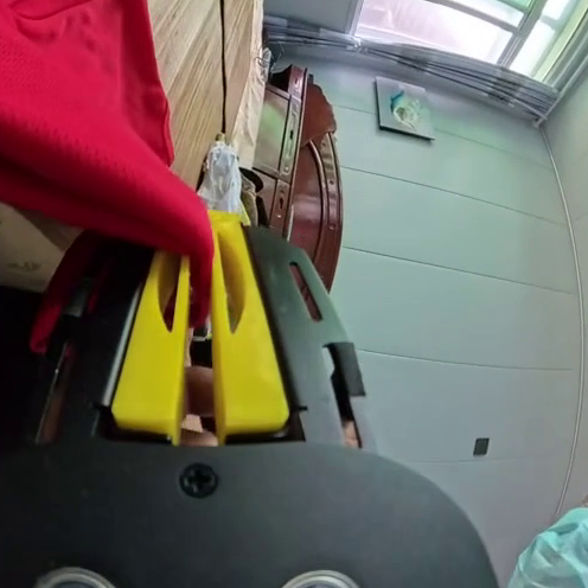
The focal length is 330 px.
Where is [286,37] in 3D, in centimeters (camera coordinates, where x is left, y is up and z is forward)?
(-5.8, 197.2, 213.6)

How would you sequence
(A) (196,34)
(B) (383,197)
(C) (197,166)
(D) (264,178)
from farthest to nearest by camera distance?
(B) (383,197) → (D) (264,178) → (C) (197,166) → (A) (196,34)

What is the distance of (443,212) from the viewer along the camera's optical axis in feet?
7.558

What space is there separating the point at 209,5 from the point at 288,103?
1605 millimetres

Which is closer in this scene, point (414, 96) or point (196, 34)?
point (196, 34)

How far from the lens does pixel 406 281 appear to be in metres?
2.162

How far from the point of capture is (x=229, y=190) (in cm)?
87.8

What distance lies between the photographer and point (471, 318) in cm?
220.5

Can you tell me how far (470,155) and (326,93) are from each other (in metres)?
1.289

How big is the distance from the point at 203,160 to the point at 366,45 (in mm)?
2330

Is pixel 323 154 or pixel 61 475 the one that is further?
pixel 323 154

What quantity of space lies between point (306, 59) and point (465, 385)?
8.992 feet

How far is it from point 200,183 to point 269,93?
146.7 cm

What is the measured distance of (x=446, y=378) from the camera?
83.50 inches

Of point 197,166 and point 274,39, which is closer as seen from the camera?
point 197,166

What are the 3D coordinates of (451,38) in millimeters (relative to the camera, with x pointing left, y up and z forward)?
(-1504, 1987, 2203)

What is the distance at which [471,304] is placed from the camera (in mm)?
2222

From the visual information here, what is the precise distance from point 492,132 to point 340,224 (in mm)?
1892

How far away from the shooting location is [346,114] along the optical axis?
2.359 metres

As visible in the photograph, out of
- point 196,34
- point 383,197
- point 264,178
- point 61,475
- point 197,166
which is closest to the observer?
point 61,475

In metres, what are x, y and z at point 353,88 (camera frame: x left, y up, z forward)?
(-0.583, 1.629, 2.434)

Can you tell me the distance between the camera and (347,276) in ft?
6.909

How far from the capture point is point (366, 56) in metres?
2.367
